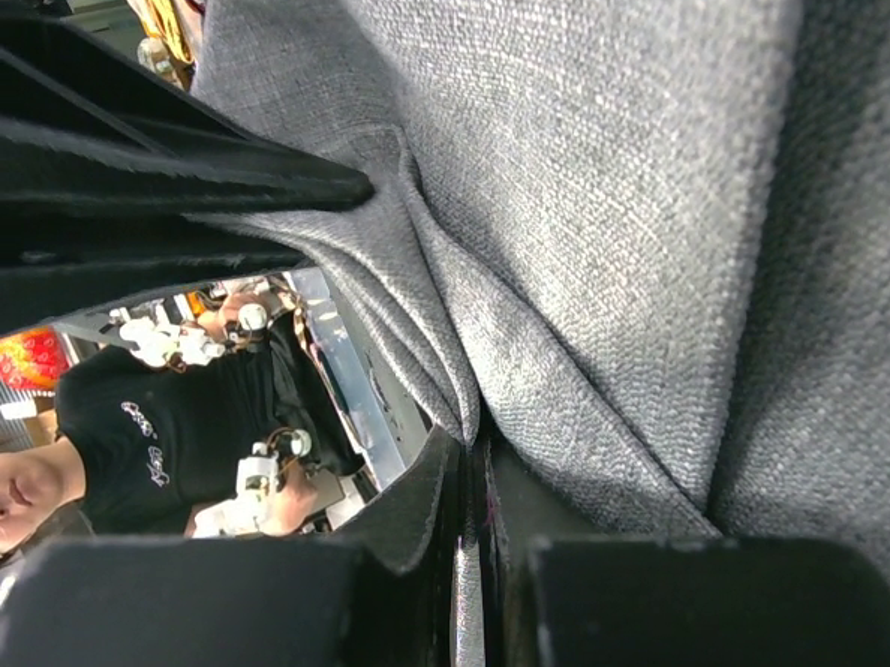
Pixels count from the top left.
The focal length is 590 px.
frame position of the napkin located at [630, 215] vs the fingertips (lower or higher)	Higher
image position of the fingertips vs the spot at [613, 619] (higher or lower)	Higher
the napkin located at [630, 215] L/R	Right
